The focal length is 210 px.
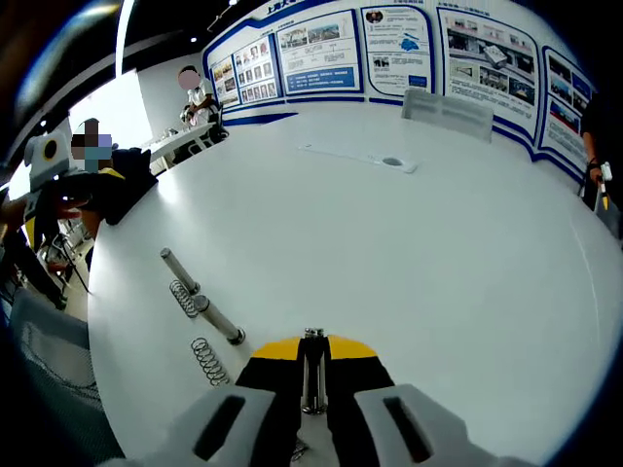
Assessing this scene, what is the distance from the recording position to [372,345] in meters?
0.134

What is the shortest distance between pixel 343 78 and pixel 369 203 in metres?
2.245

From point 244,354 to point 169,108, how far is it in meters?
4.690

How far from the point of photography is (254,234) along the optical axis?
24.3 cm

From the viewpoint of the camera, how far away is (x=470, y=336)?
120 mm

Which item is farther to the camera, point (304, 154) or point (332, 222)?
point (304, 154)

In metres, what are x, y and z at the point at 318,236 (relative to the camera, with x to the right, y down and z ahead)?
(0.004, -0.005, 0.227)

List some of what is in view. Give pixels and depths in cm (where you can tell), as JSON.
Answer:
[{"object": "power strip", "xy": [359, 157], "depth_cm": 38.9}, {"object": "held pin", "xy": [311, 382]}, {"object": "table", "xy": [467, 244], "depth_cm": 19.1}]

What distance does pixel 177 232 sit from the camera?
0.273 m

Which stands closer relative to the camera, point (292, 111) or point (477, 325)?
point (477, 325)

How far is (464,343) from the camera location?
0.117 meters

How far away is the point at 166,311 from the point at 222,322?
0.341 feet

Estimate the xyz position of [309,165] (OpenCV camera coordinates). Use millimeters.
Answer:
(-12, -145, 378)

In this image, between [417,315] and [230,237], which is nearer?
[417,315]

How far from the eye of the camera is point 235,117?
322.6 centimetres

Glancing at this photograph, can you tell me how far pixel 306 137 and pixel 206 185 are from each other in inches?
12.35

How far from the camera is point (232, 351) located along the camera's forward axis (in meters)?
0.139

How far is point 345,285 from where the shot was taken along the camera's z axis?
0.581ft
